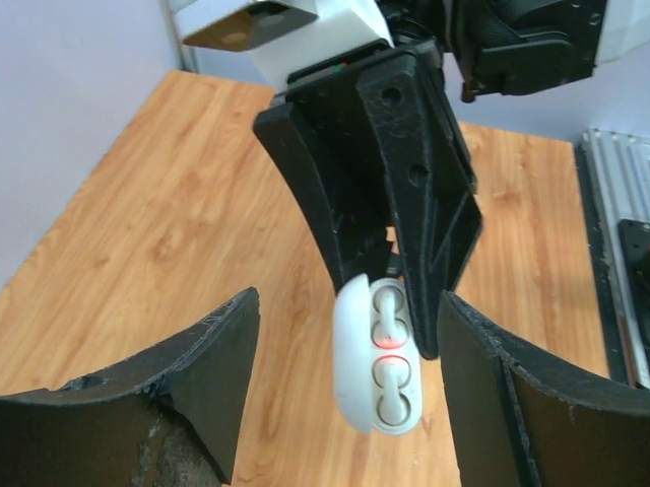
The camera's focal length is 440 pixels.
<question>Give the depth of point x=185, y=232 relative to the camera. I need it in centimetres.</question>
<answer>58.1 cm</answer>
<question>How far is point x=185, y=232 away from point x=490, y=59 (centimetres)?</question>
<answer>45.0 cm</answer>
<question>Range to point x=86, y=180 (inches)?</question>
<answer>24.8 in</answer>
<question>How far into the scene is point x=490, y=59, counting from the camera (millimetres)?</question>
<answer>231 mm</answer>
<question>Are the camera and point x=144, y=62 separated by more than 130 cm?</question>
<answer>No</answer>
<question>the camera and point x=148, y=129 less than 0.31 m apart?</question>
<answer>No</answer>
